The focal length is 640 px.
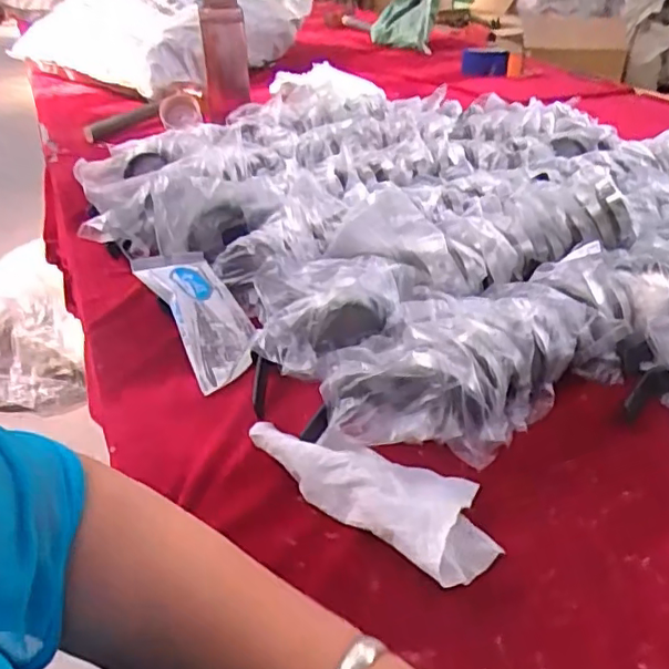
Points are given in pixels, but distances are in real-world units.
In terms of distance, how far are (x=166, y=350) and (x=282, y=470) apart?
0.189 m

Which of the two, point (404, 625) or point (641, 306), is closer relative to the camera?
point (404, 625)

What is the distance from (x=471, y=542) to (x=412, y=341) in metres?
0.151

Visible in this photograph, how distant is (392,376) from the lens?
17.74 inches

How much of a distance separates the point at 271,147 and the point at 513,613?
679 millimetres

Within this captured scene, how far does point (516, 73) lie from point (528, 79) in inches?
2.23

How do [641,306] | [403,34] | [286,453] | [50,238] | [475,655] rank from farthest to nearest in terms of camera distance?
[403,34]
[50,238]
[641,306]
[286,453]
[475,655]

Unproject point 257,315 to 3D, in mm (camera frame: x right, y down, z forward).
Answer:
(-77, -19, 636)

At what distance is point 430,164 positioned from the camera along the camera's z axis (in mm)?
826

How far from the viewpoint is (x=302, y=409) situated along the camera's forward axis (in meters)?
0.537

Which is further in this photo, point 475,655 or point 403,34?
point 403,34

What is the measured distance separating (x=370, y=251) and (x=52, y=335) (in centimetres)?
132.2

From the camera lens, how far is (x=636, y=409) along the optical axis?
1.709ft

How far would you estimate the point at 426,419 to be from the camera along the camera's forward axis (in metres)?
0.462

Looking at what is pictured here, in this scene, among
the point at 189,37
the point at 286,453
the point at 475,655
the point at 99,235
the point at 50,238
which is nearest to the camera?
the point at 475,655

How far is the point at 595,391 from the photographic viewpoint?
545 millimetres

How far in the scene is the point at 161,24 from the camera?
4.457 feet

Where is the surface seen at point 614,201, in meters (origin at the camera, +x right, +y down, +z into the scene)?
(0.275, -0.131, 0.629)

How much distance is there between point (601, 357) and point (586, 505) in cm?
15.0

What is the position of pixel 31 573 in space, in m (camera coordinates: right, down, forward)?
(-0.128, 0.101, 0.270)

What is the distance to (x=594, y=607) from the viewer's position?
0.375 meters

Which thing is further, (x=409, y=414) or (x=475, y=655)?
(x=409, y=414)

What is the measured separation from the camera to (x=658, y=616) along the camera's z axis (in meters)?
0.371
